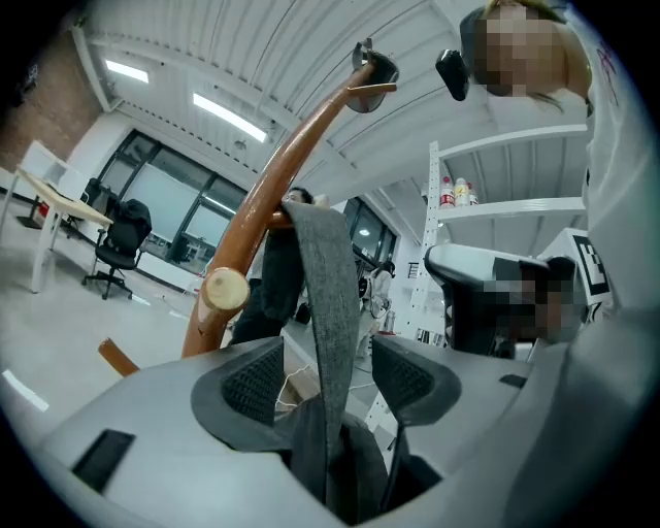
Q1. Give the depth of the spot at [191, 243] relative to the camera. I need it in centimeters.
A1. 276 cm.

Q2. Give the depth of the spot at [204, 237] relative to the camera. I need it in centimeters.
A2. 292 cm.

Q3. Give the depth of the spot at [403, 205] relative to the camera. I need it in centimeters.
A3. 462 cm.

Q4. Give the depth of the spot at [464, 198] relative to the camera. I need it in centimeters.
A4. 49 cm.

Q5. Give the depth of the spot at [396, 283] relative to the camera. I need it in centimeters.
A5. 603 cm.

Q6. Give the depth of the spot at [277, 144] relative to the camera. I need it in centimeters.
A6. 214 cm.

Q7. Give me the depth of the spot at [213, 180]. I need it in centimeters.
A7. 284 cm.

Q8. How distant is the spot at [403, 205] from the spot at [277, 144]? I need it in centimeters.
A8. 409 cm.

